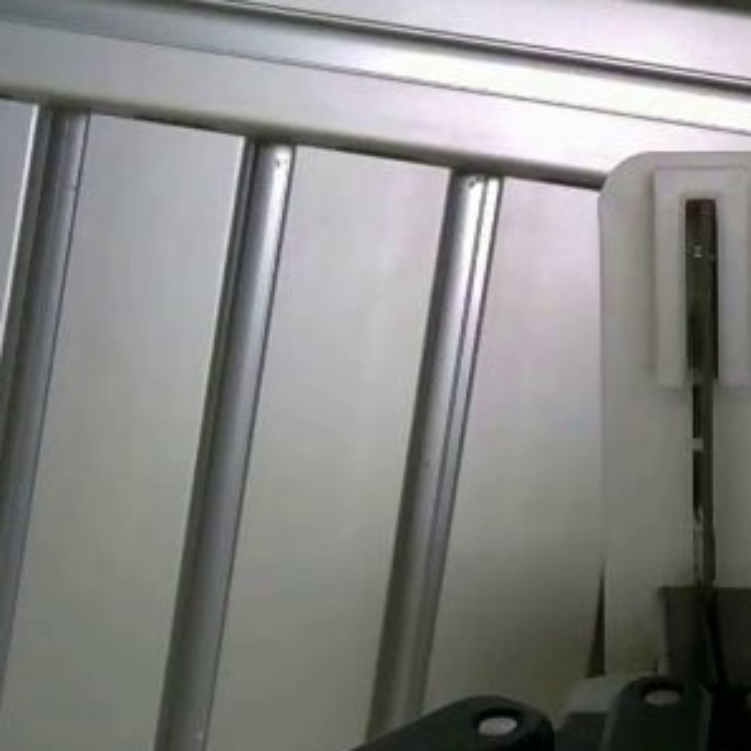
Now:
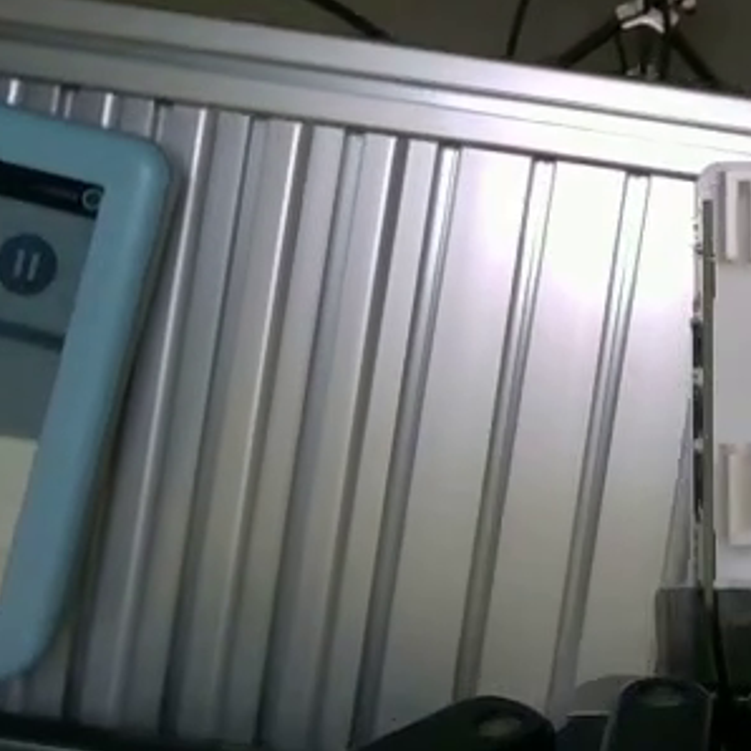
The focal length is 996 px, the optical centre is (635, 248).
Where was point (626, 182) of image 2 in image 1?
[453, 190]
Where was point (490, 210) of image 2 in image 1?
[152, 253]
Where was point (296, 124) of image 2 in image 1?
out of view
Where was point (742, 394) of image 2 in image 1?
hidden
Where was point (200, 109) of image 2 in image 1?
out of view
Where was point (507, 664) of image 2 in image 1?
out of view
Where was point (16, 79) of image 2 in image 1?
out of view
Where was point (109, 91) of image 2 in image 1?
out of view
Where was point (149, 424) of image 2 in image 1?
out of view
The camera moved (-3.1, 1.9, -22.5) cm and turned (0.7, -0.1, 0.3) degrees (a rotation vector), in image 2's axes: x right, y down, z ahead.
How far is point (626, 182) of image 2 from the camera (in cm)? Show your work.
Same point in image 1: (453, 190)
Lens distortion: small
Without the rotation = (453, 190) rotated by (-0.7, 0.1, -0.3) degrees = (455, 203)
Parallax in x = 455 - 626 = -171 px
Pixels from centre = 455 - 635 = -180 px
Depth = (focal length · move right - pixels from centre · move ahead) / parallax = (996 · (-3.1) - (-180) · (-22.5)) / (-171) = (-3087.6 - 4050) / (-171) = -7137.6 / (-171) = 41.7 cm
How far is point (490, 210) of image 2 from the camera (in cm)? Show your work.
Same point in image 1: (152, 253)
Lens distortion: small
Without the rotation = (152, 253) rotated by (-0.7, 0.1, -0.3) degrees = (154, 268)
Parallax in x = 154 - 490 = -336 px
Pixels from centre = 154 - 635 = -481 px
Depth = (focal length · move right - pixels from centre · move ahead) / parallax = (996 · (-3.1) - (-481) · (-22.5)) / (-336) = (-3087.6 - 10822.5) / (-336) = -13910.1 / (-336) = 41.4 cm
